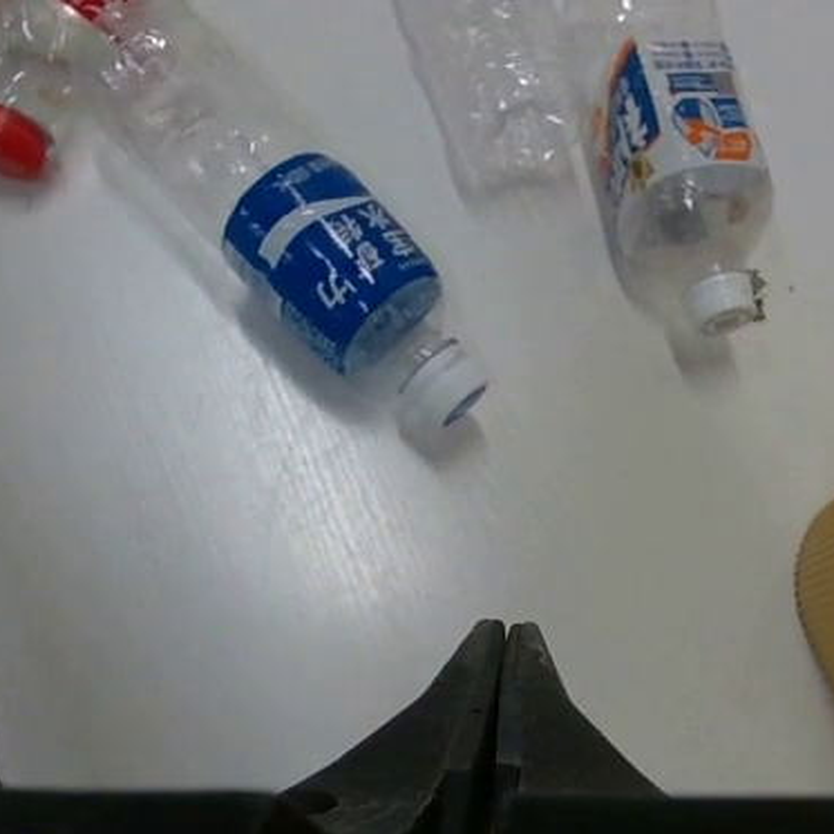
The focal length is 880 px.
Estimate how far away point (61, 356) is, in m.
0.363
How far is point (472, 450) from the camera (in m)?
0.390
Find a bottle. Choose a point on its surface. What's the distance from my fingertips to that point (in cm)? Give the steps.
Where the fingertips would meet: at (506, 643), depth ≈ 14.9 cm
Bottle: at (300, 224), depth ≈ 33.1 cm
Ahead = object depth - fingertip depth = 33.1 - 14.9 = 18.2 cm
Right of the fingertips ≈ -8.5 cm
Down from the fingertips ≈ -13.5 cm
Total distance = √(ahead² + right² + down²) = √(18.2² + (-8.5)² + (-13.5)²) = 24.2 cm
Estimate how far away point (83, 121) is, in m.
0.390
